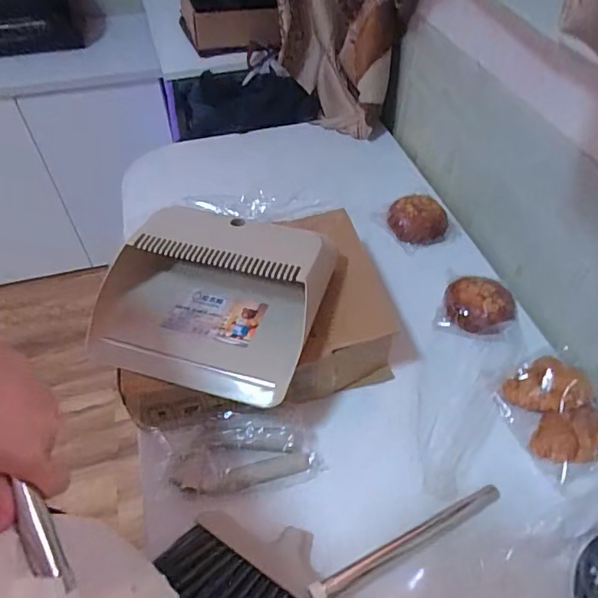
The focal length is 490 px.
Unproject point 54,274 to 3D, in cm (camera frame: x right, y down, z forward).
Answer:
(-83.8, -8.5, 167.8)

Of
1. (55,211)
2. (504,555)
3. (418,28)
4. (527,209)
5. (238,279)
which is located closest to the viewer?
(504,555)

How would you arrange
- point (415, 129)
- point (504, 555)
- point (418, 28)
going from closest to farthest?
point (504, 555) < point (418, 28) < point (415, 129)

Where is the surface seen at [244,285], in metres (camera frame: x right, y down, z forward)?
(-0.076, -0.018, 0.674)

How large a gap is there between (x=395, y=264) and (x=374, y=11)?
54.5cm

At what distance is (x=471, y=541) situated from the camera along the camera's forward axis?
0.53 metres

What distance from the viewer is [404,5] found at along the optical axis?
0.93 meters

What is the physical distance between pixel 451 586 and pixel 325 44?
1155 mm

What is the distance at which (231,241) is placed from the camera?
2.131 feet

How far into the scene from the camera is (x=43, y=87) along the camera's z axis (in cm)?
126.3

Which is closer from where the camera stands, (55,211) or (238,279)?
(238,279)

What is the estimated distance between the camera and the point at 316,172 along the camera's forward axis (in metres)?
1.11

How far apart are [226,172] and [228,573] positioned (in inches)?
32.94

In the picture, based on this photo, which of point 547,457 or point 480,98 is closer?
point 547,457

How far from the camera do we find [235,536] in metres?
0.53

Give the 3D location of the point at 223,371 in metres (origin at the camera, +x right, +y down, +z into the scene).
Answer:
(-0.088, 0.085, 0.572)

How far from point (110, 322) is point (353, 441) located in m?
0.35

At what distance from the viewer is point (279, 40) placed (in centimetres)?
118.4

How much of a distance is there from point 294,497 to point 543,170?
0.58m

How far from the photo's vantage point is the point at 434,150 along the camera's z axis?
102.5 cm

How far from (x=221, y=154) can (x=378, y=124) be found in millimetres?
359

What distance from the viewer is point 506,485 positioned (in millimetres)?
585

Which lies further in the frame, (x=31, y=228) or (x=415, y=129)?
(x=31, y=228)
